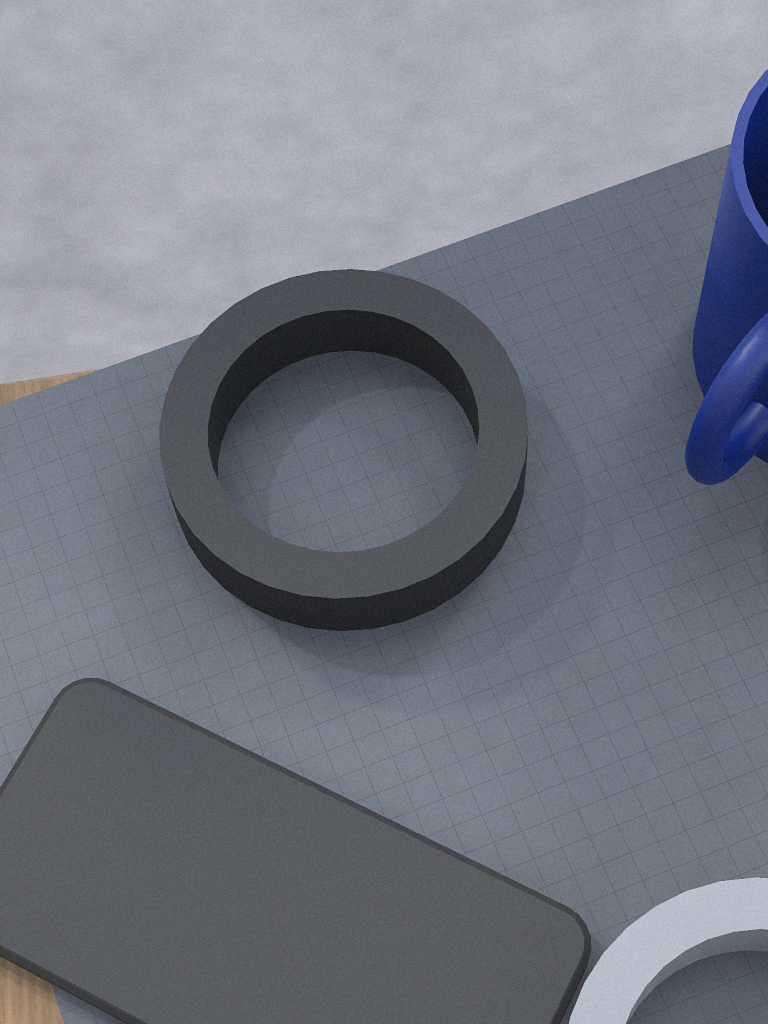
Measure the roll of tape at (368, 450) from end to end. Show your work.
True span: about 10.2 cm
Endpoints: (160, 450), (526, 450)
Span in the image = 526 - 160 = 366 px
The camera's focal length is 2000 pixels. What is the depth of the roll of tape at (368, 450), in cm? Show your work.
Depth = focal length * true span / span in the image = 2000 * 10.2 / 366 = 55.7 cm
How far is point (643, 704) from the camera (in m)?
0.55
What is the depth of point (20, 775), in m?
0.54
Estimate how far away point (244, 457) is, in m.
0.58
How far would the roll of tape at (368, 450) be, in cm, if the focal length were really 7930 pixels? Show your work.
Depth = focal length * true span / span in the image = 7930 * 10.2 / 366 = 221.0 cm
